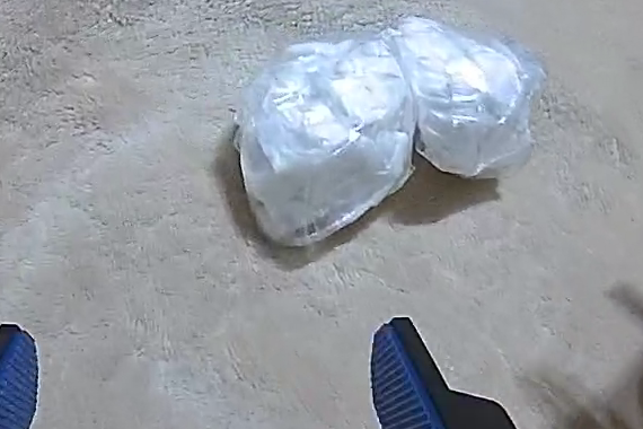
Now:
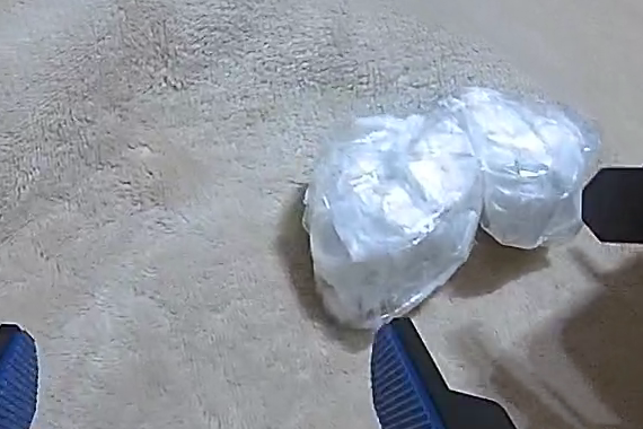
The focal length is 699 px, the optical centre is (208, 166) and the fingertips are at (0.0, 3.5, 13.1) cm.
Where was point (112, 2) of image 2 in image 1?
out of view
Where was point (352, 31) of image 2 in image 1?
out of view
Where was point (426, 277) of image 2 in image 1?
[357, 195]
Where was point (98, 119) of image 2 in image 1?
[43, 49]
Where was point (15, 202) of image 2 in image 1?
out of view
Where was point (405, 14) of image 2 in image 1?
out of view
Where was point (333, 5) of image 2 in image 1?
out of view
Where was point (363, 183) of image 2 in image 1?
[288, 102]
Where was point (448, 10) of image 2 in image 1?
out of view
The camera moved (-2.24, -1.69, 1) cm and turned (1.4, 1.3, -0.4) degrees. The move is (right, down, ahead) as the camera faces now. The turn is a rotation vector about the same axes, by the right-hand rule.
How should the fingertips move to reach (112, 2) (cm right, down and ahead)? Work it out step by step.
In image 1: out of view, so can't triangulate
Depth ≈ 20.3 cm
Right of the camera ≈ -2.9 cm
Down from the camera ≈ -4.9 cm
From the fingertips = (right, down, depth) − fingertips = (-2.9, -4.9, 20.3) − (0.0, 3.5, 13.1) = (-2.9, -8.4, 7.2) cm
Between the fingers? no
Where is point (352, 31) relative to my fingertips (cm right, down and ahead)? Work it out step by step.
In image 1: out of view, so can't triangulate
Depth ≈ 23.9 cm
Right of the camera ≈ 5.1 cm
Down from the camera ≈ -4.8 cm
From the fingertips = (right, down, depth) − fingertips = (5.1, -4.8, 23.9) − (0.0, 3.5, 13.1) = (5.1, -8.3, 10.8) cm
Between the fingers? no
